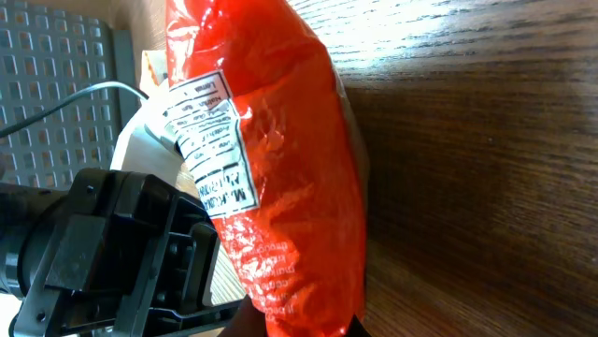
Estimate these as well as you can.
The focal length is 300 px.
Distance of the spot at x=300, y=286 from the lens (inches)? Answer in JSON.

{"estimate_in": 2.8}

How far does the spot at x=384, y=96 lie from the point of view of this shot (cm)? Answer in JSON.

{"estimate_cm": 10.7}

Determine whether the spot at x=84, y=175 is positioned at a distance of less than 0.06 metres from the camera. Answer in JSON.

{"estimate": false}

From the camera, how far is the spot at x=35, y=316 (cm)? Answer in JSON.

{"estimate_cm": 10.3}

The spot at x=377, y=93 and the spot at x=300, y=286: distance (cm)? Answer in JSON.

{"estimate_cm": 7.2}

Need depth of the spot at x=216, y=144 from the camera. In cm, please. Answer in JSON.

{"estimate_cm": 7.2}

